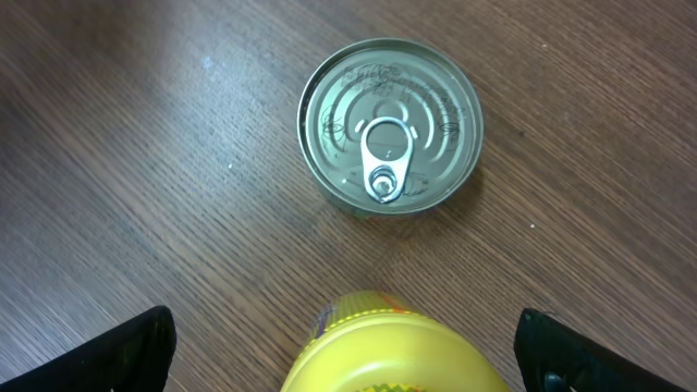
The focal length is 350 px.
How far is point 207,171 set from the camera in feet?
0.563

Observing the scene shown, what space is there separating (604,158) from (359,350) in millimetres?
174

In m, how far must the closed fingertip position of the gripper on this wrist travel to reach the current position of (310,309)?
0.070

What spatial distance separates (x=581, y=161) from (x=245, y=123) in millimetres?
170

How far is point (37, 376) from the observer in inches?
2.33

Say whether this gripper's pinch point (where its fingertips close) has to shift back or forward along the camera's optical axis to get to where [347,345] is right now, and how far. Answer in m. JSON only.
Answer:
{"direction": "back", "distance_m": 0.019}

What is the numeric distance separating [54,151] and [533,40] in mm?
253

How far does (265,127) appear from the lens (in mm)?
176

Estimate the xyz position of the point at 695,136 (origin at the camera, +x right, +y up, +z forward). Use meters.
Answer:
(0.181, 0.030, 0.181)

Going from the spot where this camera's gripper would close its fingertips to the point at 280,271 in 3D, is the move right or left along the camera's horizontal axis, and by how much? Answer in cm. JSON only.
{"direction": "left", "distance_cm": 3.0}

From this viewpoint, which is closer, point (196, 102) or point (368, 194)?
point (368, 194)

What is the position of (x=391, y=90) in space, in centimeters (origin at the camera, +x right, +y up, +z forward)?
(1.9, 4.3, 14.8)

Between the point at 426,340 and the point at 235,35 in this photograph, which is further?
the point at 235,35

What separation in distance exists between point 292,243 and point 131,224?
3.03 inches

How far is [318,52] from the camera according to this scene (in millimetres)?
185

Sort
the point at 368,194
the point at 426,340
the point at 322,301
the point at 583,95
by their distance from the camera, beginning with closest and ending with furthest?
the point at 426,340, the point at 368,194, the point at 322,301, the point at 583,95

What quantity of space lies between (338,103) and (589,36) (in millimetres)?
152

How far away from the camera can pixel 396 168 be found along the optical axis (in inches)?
5.54

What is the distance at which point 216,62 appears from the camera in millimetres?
183

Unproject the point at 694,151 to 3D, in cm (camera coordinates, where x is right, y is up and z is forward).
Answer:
(17.9, 2.2, 18.0)

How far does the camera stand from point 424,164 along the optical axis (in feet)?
0.466

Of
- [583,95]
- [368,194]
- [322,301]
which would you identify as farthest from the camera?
[583,95]

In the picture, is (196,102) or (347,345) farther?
(196,102)

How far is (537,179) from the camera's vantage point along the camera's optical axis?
175 millimetres

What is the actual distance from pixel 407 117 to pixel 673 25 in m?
0.173

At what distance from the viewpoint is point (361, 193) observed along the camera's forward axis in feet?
0.457

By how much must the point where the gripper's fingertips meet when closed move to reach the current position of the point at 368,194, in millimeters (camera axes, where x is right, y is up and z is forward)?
(9, 35, 44)
